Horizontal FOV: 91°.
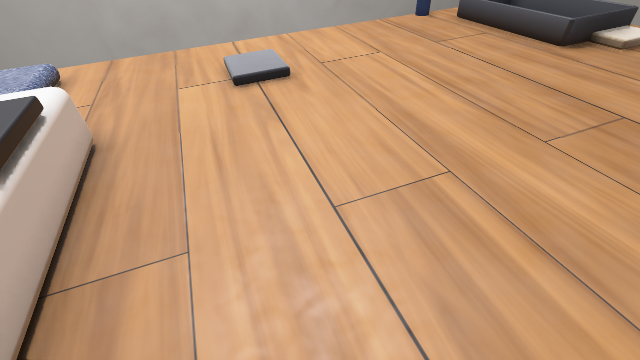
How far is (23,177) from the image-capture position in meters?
0.24

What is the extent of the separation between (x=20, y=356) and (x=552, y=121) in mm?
548

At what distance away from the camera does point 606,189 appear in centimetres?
29.2

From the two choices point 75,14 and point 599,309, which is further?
point 75,14

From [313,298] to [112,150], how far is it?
32.6cm

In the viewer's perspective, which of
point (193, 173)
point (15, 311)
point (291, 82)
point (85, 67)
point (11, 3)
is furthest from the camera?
point (11, 3)

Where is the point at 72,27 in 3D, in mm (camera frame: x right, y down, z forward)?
(-1559, -961, 1977)

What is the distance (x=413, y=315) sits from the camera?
208mm

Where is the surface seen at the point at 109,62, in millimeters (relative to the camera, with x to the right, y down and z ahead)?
(-444, -248, 663)

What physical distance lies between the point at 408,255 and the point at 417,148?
0.15 m

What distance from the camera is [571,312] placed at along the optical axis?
0.20 metres

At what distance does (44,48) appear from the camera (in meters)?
1.99

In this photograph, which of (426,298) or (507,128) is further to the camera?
(507,128)

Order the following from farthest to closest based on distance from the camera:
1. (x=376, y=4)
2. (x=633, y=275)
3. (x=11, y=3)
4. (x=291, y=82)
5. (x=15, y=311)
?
(x=376, y=4)
(x=11, y=3)
(x=291, y=82)
(x=633, y=275)
(x=15, y=311)

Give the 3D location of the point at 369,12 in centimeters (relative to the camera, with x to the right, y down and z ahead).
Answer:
(41.1, -138.9, 260.3)

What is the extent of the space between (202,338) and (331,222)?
131mm

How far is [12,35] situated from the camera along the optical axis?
6.228 feet

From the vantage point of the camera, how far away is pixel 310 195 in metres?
0.31

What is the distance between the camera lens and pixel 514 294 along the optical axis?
0.22m

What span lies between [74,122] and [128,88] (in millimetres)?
221

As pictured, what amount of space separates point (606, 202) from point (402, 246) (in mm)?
193

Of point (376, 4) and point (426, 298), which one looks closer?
point (426, 298)

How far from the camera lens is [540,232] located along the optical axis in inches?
10.10
